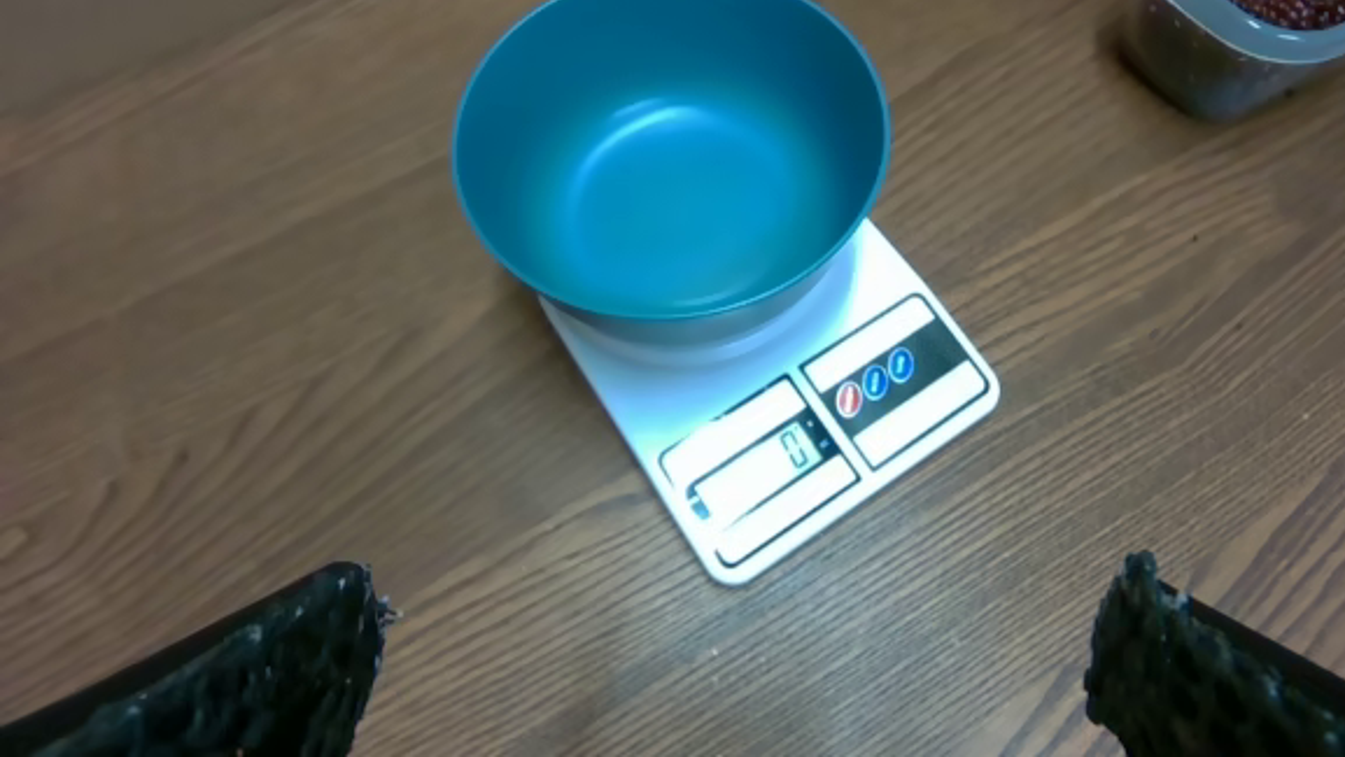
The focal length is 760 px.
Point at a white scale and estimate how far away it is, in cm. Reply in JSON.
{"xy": [775, 420], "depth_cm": 32.7}
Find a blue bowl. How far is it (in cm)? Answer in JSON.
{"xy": [670, 154], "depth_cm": 35.8}
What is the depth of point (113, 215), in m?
0.40
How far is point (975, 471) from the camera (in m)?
0.34
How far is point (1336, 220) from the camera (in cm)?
39.0
